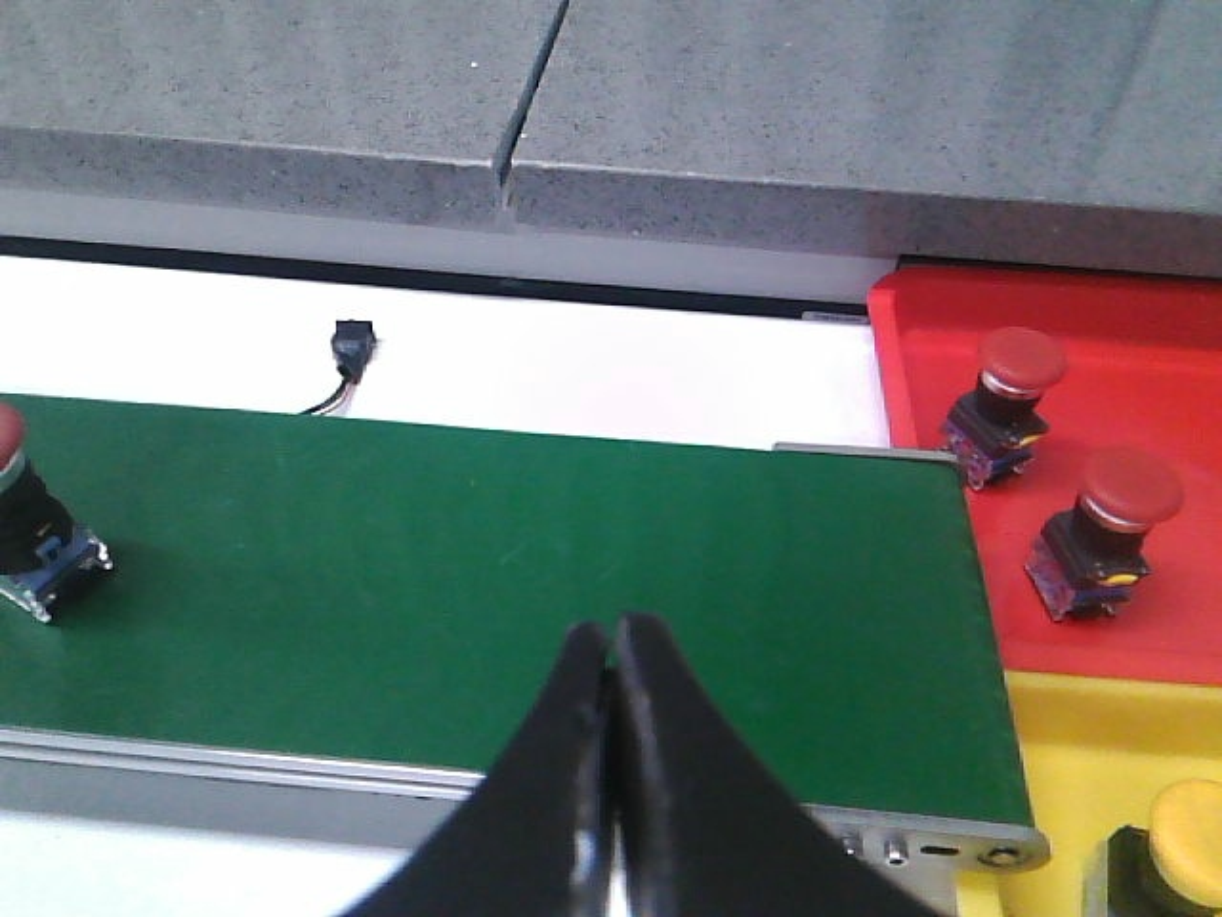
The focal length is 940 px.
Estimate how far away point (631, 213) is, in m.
0.510
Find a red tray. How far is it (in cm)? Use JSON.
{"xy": [1142, 339], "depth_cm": 53.1}
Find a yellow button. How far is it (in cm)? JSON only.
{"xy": [1186, 812], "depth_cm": 28.3}
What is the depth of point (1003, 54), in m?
0.591
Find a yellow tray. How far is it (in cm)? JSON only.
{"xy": [1104, 740], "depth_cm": 37.2}
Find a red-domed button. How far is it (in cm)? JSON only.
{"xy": [1020, 358], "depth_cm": 41.9}
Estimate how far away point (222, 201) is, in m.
0.537
